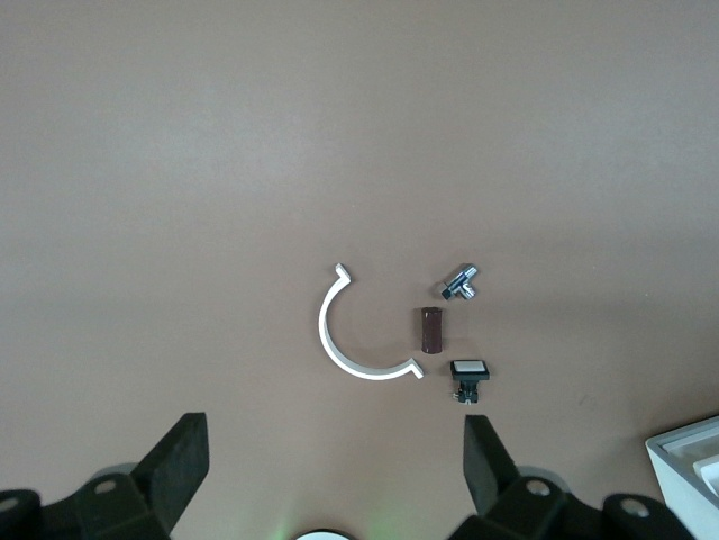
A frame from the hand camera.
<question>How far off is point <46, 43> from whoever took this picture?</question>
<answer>23 inches</answer>
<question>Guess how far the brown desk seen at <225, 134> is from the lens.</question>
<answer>23 inches</answer>
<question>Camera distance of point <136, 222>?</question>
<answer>24 inches</answer>
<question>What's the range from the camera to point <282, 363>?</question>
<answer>26 inches</answer>
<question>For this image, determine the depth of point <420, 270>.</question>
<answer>24 inches</answer>
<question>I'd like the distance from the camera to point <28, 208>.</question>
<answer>25 inches</answer>
